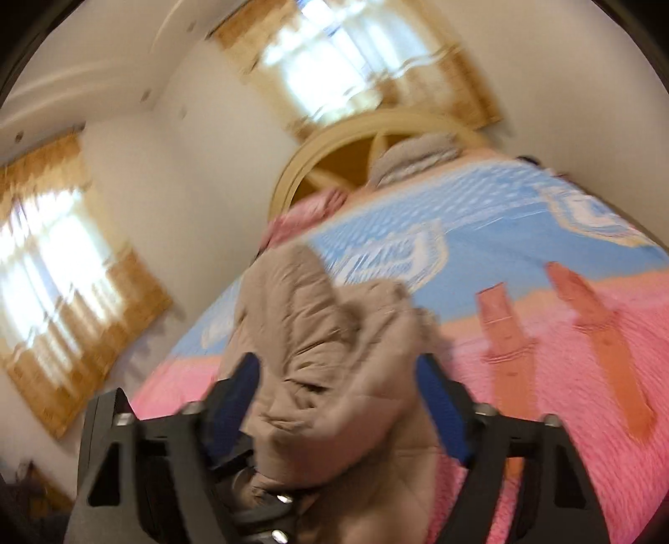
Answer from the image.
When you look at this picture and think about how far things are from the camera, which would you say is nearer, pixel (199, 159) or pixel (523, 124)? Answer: pixel (523, 124)
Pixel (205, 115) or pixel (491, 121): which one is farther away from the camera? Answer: pixel (205, 115)
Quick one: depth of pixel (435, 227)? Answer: 0.60m
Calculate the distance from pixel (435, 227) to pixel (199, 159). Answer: 2.52m
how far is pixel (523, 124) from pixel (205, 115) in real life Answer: 2.76m
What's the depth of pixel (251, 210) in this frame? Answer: 2.27m
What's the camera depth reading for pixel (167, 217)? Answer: 1.97m
